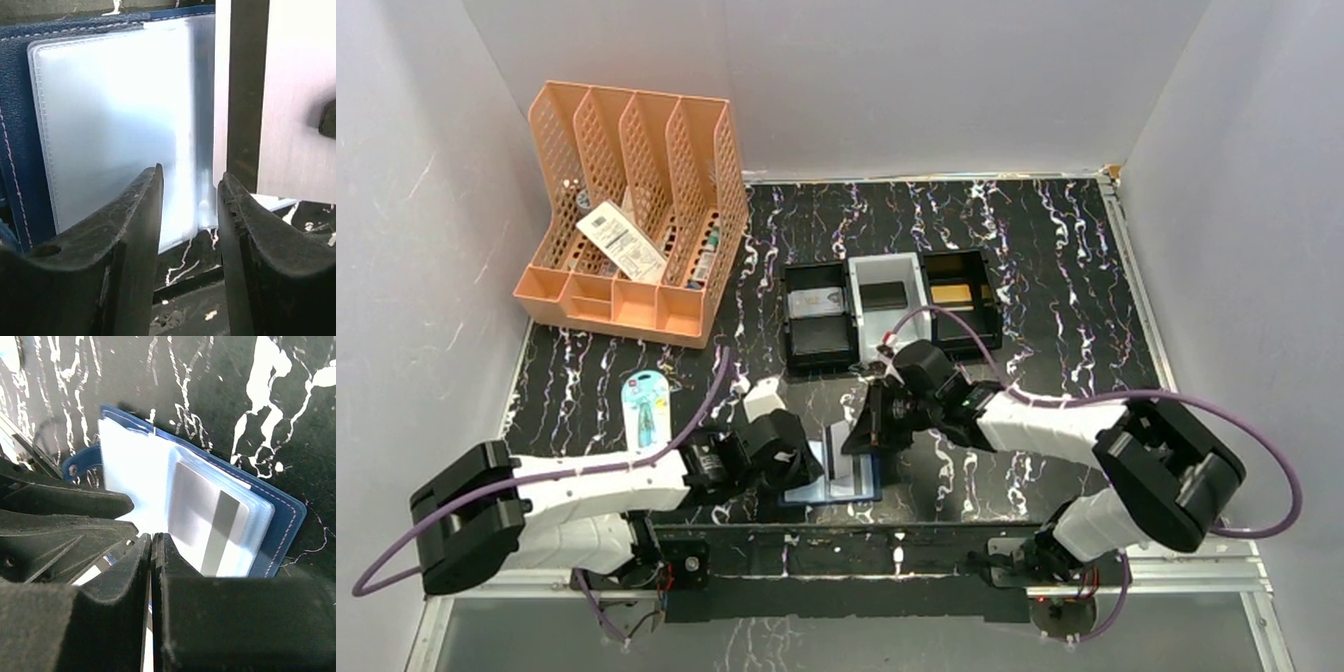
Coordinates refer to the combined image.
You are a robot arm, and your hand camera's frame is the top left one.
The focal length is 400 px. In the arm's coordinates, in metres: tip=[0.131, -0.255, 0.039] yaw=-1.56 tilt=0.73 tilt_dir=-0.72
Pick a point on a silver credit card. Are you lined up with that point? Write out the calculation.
Silver credit card: pixel (308, 87)
Where the gripper would land if lowered vertically: (170, 166)
Gap right in the image ≈ 0.037 m
Gap up in the image ≈ 0.035 m
Image right, in the arm's axes = (cos(yaw), sin(yaw)) = (cos(-1.56), sin(-1.56)) = (0.011, -1.000)
Image up, in the arm's axes = (-sin(yaw), cos(yaw)) = (1.000, 0.011)
Move = gap right × image right + gap up × image up = 0.037 × (0.011, -1.000) + 0.035 × (1.000, 0.011) = (0.035, -0.037) m
Goal = tip + move = (0.131, -0.255) + (0.035, -0.037) = (0.166, -0.292) m
Length of the move = √(0.035² + (-0.037)²) = 0.051 m
Lined up (within 0.02 m)? 0.051 ≥ 0.02, so no
